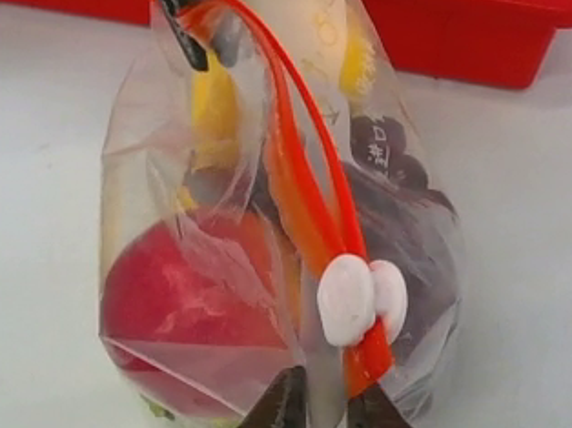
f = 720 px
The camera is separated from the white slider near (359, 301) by 0.154 meters.
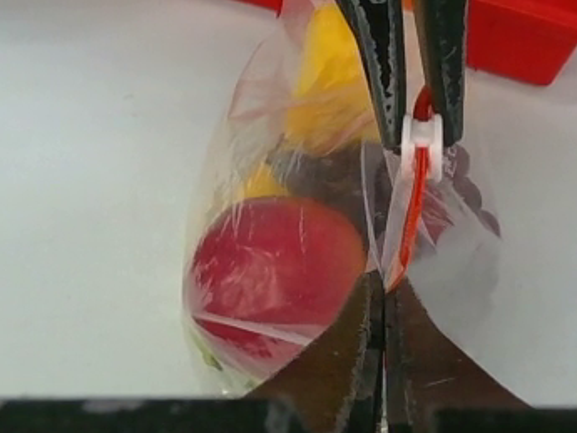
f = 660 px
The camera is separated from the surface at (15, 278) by 0.378 meters.
